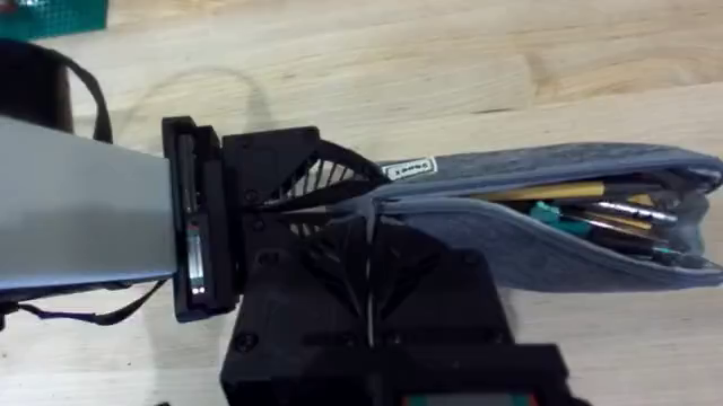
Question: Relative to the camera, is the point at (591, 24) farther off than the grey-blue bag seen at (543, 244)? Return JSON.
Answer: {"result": true}

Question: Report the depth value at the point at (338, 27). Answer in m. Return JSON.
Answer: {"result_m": 0.365}

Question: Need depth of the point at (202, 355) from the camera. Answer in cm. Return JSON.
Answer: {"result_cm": 32.4}

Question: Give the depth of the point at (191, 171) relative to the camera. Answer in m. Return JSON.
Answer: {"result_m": 0.201}

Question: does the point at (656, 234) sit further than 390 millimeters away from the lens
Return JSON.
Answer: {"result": false}

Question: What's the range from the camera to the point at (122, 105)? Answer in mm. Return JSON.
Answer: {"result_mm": 384}

